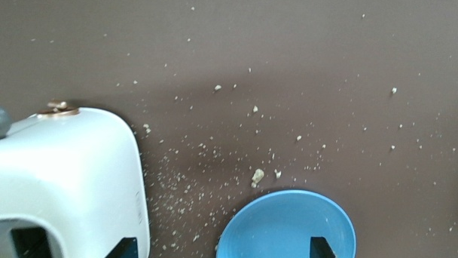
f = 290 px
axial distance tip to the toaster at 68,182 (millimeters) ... 48
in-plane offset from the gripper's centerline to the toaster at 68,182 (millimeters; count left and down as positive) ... (118, -22)
